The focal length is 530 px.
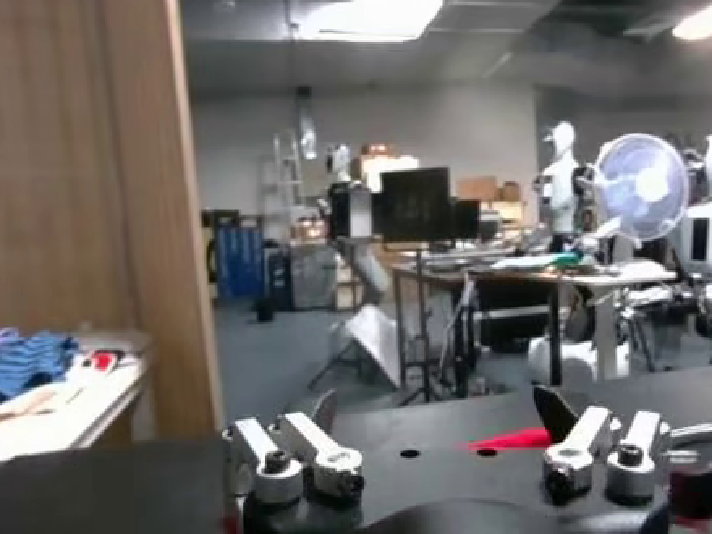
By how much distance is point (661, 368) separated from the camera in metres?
3.052

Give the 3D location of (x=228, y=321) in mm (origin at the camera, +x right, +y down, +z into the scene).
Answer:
(-1356, 589, 5954)

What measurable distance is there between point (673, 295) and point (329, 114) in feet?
20.896

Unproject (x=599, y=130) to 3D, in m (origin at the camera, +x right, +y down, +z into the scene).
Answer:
(3.233, -1.818, 6.751)

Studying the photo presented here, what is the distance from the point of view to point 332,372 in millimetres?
3704

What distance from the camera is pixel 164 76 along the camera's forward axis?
99.0cm

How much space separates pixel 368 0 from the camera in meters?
5.925

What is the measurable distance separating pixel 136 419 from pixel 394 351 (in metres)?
2.363

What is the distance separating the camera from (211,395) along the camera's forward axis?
1.030 m

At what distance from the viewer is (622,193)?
1.636m

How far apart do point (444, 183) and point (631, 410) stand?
5.810 feet

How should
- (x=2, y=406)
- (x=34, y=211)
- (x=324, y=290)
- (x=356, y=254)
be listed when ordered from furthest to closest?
(x=324, y=290) → (x=356, y=254) → (x=34, y=211) → (x=2, y=406)

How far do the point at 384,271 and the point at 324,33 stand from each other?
3378 mm

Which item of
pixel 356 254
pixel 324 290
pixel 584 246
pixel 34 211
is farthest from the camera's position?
pixel 324 290

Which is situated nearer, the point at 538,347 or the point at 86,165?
the point at 86,165

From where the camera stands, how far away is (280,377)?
3.699 meters

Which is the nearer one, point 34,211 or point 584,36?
point 34,211

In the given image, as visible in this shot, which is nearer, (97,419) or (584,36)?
(97,419)

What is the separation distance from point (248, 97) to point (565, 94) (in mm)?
4278

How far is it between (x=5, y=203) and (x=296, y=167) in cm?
640.2

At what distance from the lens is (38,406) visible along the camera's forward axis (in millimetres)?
752

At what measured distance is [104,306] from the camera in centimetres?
137.2

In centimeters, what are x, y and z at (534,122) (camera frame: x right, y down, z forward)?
(246.3, -199.2, 710.6)
